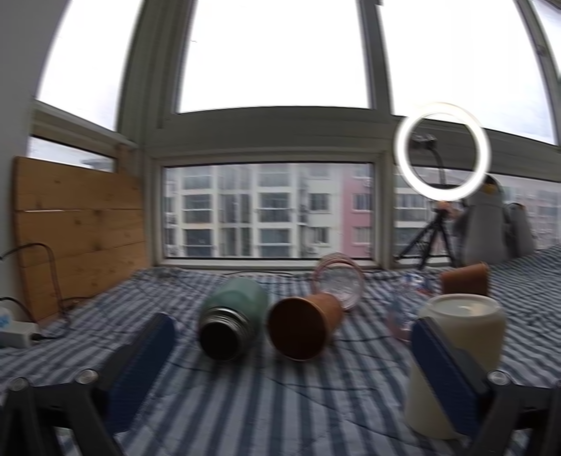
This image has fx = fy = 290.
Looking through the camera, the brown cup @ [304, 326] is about 32.1 centimeters away.
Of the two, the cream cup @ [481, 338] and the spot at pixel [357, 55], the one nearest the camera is the cream cup @ [481, 338].
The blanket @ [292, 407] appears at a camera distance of 20.1 centimeters.
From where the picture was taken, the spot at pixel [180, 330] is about 35.2 centimeters away.
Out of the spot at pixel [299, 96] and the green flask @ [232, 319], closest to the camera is the green flask @ [232, 319].
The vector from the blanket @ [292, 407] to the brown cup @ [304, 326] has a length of 12.6 centimeters.
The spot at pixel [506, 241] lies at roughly 68.6 centimeters from the camera.
